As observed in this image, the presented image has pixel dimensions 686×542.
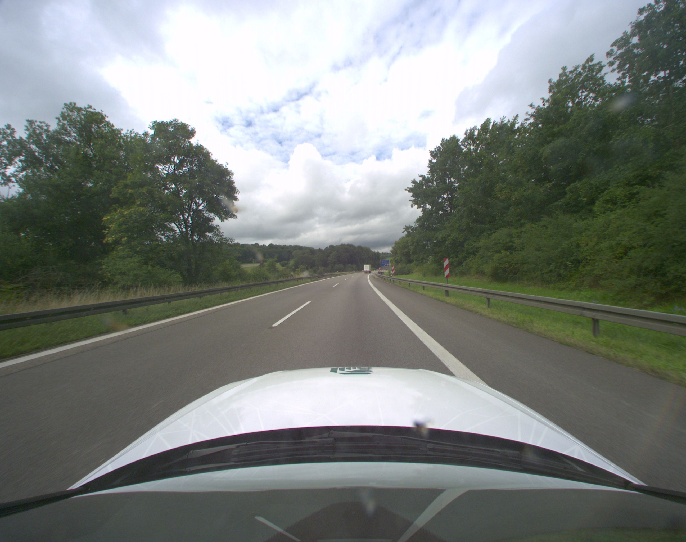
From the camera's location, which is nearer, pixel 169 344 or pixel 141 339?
pixel 169 344

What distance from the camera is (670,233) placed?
6998 millimetres

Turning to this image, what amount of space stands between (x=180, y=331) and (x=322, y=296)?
8971 mm

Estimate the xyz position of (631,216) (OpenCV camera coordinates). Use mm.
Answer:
(10425, -1917, 9423)

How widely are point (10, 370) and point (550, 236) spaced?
18.3m

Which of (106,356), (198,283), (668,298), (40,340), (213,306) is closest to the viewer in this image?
(106,356)

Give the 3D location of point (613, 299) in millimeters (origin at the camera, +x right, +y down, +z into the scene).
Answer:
(9402, 1036, 9084)

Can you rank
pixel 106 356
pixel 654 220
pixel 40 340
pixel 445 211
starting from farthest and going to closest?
pixel 445 211 > pixel 654 220 > pixel 40 340 > pixel 106 356

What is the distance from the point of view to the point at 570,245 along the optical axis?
1171 centimetres

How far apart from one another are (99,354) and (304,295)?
1124 cm

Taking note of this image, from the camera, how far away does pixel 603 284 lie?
9.60 metres

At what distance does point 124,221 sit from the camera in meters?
15.1

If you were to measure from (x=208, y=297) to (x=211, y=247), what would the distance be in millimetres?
8763

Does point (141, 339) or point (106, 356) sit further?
point (141, 339)

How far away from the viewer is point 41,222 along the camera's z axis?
57.1 ft

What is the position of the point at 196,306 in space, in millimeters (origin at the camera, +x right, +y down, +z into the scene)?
(-6324, 1523, 10738)

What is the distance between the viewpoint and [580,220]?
500 inches

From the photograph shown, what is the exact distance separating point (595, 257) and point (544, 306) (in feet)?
16.8

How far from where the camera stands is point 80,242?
2134 centimetres

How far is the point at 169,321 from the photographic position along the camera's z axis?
809 centimetres

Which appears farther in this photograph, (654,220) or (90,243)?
(90,243)

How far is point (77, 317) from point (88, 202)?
17.6 m

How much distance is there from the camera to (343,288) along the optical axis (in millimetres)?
22404
